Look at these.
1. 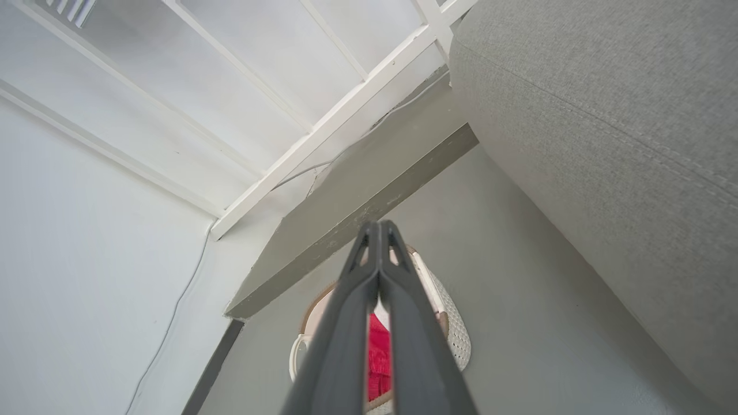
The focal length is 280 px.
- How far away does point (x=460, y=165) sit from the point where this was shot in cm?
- 68.4 cm
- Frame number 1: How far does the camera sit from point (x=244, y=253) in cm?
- 93.6 cm
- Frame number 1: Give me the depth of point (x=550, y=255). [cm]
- 44.8 cm
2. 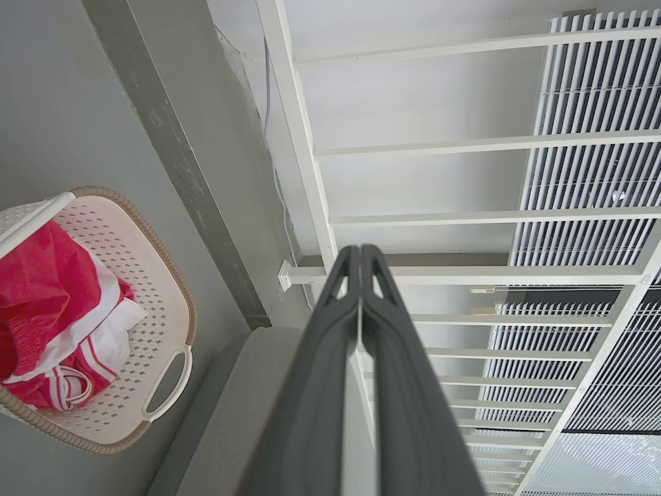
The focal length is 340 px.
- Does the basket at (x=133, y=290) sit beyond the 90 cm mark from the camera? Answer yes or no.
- no
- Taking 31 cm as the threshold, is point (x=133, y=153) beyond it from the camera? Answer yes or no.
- yes
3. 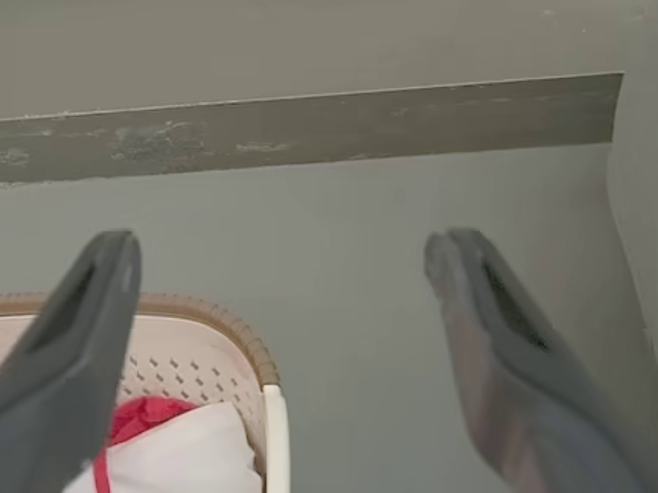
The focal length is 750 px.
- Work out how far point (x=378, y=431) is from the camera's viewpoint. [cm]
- 48.2 cm
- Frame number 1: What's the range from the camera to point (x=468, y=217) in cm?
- 59.2 cm
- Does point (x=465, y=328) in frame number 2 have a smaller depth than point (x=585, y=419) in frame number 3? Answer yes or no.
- no
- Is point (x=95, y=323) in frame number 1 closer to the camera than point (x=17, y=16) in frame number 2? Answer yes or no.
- no
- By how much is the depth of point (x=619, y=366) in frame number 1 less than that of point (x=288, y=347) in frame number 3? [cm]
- 19.5 cm
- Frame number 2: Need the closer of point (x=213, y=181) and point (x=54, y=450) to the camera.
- point (x=54, y=450)
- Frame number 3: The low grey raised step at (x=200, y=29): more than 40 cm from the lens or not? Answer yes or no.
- yes
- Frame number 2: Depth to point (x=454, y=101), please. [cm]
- 84.1 cm
